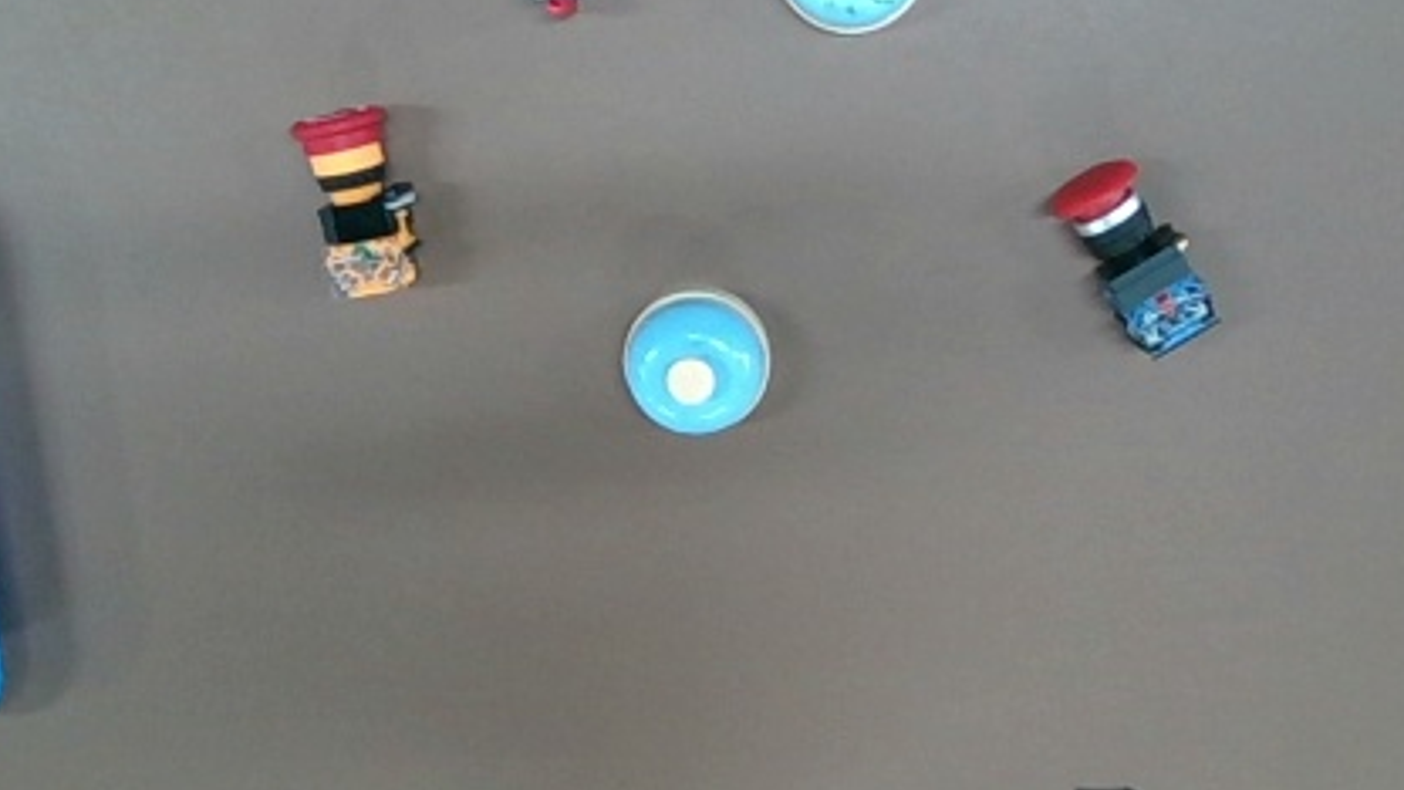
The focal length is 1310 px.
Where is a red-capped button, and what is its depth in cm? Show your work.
Position in the image: (1098, 187)
Edge pixels: (1053, 214), (1134, 173)
Size in pixels = √((1134 - 1053)² + (214 - 173)²) = 91 px
Physical size ≈ 3.6 cm
Depth = focal length · physical size / size in pixels = 1310 · 3.6 / 91 = 51.8 cm
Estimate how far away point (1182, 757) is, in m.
0.616
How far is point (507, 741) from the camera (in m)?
0.630
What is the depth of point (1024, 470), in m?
0.587
